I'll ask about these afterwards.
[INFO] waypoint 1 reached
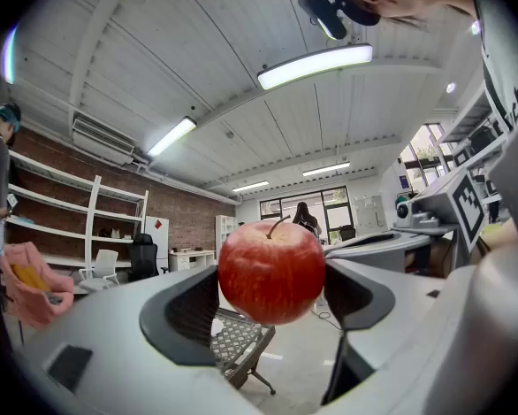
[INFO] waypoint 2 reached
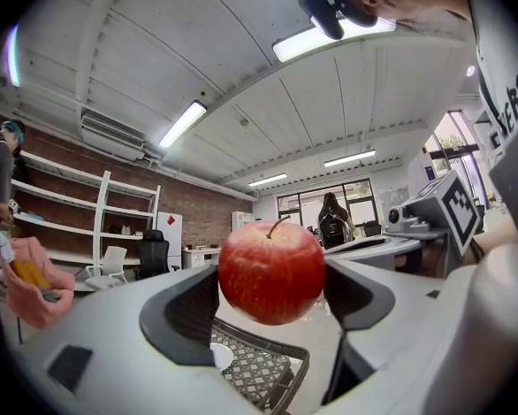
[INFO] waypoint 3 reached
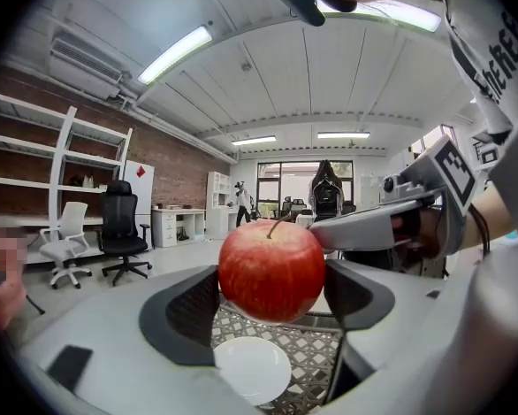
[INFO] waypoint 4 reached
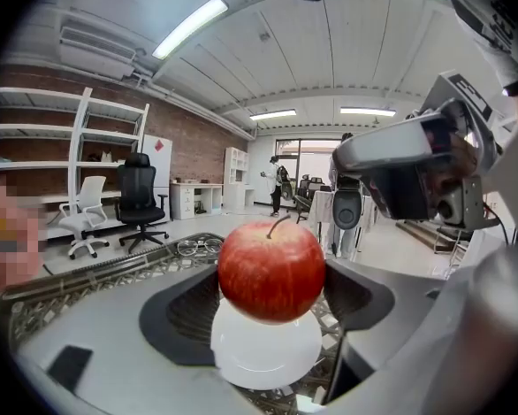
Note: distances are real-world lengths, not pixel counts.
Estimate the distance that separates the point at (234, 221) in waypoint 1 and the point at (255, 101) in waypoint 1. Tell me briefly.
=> Roughly 4.07 metres in a straight line.
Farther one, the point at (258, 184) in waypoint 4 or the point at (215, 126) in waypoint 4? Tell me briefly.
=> Farther: the point at (258, 184) in waypoint 4
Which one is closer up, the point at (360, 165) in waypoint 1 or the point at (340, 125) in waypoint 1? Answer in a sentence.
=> The point at (340, 125) in waypoint 1 sits closer.
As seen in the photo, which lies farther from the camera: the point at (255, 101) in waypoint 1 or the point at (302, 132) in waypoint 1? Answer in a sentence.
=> It would be the point at (302, 132) in waypoint 1.
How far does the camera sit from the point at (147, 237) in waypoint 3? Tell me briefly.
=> Roughly 1.81 metres.
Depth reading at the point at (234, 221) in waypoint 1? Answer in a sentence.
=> I'd estimate 4.82 metres.
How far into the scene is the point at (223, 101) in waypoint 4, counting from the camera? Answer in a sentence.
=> It's 2.50 metres away.
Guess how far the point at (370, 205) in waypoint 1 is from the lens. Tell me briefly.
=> Depth: 3.02 metres.
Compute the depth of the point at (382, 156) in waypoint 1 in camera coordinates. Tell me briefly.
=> 2.58 metres from the camera.
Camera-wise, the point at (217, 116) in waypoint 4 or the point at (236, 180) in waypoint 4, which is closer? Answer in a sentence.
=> The point at (217, 116) in waypoint 4 is the nearer one.
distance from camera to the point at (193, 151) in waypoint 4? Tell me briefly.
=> 2.78 metres.
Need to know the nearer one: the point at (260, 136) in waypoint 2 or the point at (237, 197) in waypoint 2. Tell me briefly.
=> The point at (260, 136) in waypoint 2, I think.
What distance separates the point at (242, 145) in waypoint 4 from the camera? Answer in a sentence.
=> Its depth is about 4.23 metres.
